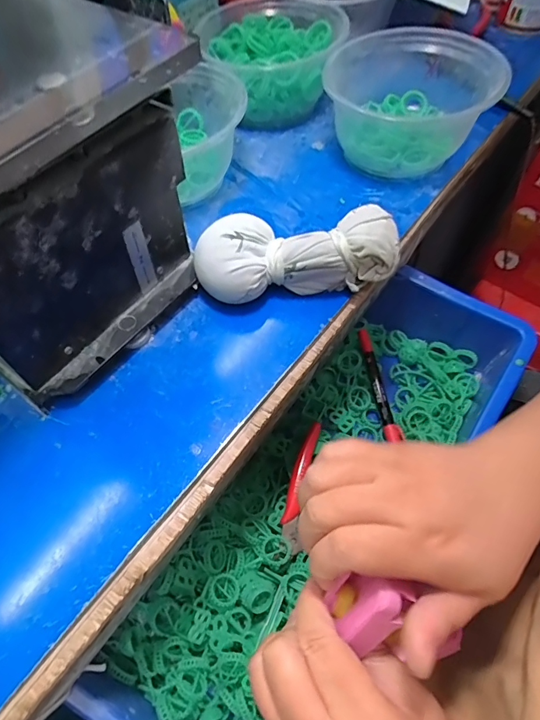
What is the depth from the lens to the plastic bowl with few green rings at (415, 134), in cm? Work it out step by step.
Edges: (322, 80), (511, 80)
True size across the view ≈ 15.9 cm
Size in pixels = 511 − 322 = 189 px
Focal length ≈ 420 px
Depth = focal length × true size / size in pixels = 420 × 15.9 / 189 = 35.3 cm
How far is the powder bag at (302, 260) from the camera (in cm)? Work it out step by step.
Edges: (193, 262), (399, 239)
True size across the view ≈ 14.6 cm
Size in pixels = √((399 − 193)² + (262 − 239)²) = 207 px
Depth = focal length × true size / size in pixels = 420 × 14.6 / 207 = 29.6 cm
